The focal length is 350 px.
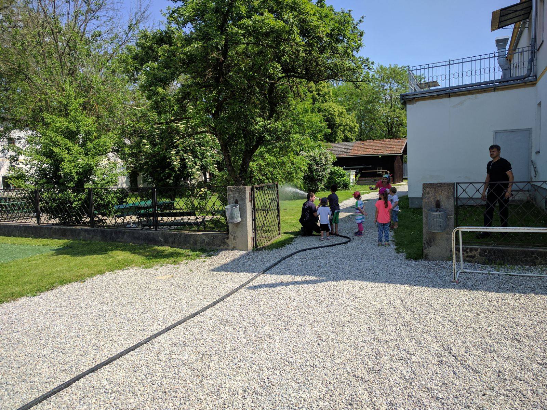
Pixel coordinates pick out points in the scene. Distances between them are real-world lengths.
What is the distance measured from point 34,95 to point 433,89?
57.8 ft

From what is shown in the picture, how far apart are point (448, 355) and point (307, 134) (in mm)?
10316

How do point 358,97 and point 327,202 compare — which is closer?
point 327,202

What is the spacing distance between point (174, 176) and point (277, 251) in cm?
885

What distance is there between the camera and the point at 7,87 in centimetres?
1852

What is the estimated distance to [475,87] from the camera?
37.9 feet

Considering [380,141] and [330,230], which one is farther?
[380,141]

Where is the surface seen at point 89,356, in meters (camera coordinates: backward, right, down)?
(-3.81, -1.98, 1.64)

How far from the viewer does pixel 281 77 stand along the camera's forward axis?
1011 centimetres

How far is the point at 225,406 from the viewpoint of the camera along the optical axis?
113 inches

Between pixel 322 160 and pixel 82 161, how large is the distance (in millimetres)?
16003

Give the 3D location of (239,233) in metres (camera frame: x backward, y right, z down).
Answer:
(-8.41, -0.81, 0.69)

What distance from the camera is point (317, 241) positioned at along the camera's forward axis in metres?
9.14

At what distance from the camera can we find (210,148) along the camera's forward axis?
1582 cm

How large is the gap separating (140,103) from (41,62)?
17.3ft

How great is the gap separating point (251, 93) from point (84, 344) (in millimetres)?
7547

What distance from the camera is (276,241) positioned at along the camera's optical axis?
935cm

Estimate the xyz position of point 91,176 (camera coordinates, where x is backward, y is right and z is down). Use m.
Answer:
(-11.39, -5.85, -0.91)

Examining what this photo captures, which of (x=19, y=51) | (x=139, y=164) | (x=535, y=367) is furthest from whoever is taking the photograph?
(x=19, y=51)

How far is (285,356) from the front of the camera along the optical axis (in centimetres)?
358

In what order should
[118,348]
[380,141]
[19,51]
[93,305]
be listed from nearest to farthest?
[118,348] → [93,305] → [19,51] → [380,141]

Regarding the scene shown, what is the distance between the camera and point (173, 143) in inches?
415
